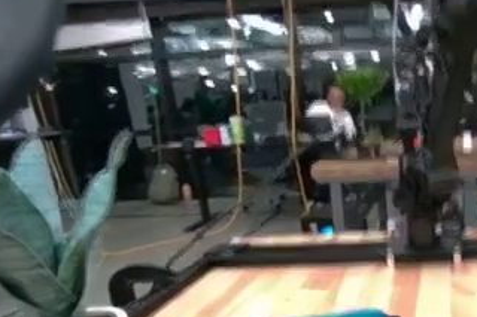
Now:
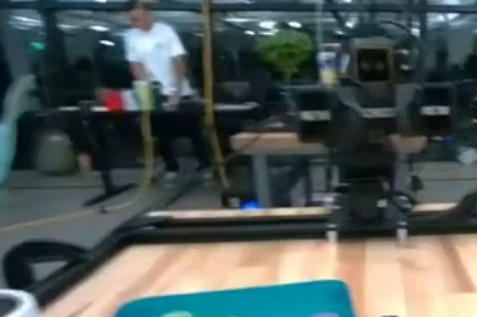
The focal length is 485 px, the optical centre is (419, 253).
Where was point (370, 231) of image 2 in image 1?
[426, 256]
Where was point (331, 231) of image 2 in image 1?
[390, 256]
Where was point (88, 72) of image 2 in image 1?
[192, 112]
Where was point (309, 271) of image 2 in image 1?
[365, 295]
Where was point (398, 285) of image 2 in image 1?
[447, 309]
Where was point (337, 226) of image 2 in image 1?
[395, 252]
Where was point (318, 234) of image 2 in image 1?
[378, 259]
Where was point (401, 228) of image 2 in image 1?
[457, 253]
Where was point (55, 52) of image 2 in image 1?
[166, 96]
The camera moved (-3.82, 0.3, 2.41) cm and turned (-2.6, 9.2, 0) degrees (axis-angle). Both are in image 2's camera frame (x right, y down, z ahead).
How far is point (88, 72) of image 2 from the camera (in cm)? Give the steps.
Same point in image 1: (192, 112)
Lens distortion: too large to triangulate
Depth by eye ≈ 379.4 cm
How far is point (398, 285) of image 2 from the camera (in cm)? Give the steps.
Same point in image 1: (447, 309)
Lens distortion: small
Without the rotation = (447, 309) rotated by (2.6, -9.2, 0) degrees = (369, 287)
Parallax in x = 369 - 398 = -29 px
Pixels from centre = 369 - 419 = -50 px
Depth = (focal length × move right - pixels from centre × move ahead) / parallax = (485 × (-3.82) - (-50) × 2.41) / (-29) = (-1852.7 - (-120.5)) / (-29) = -1732.2 / (-29) = 59.7 cm
